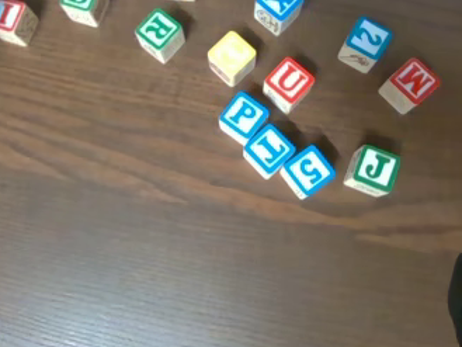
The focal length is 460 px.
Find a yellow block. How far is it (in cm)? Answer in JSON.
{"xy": [232, 54], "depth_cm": 37.6}
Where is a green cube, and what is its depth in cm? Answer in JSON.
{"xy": [372, 170], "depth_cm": 34.7}
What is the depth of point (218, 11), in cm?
41.9
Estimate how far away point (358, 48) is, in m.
0.370
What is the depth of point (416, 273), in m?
0.358
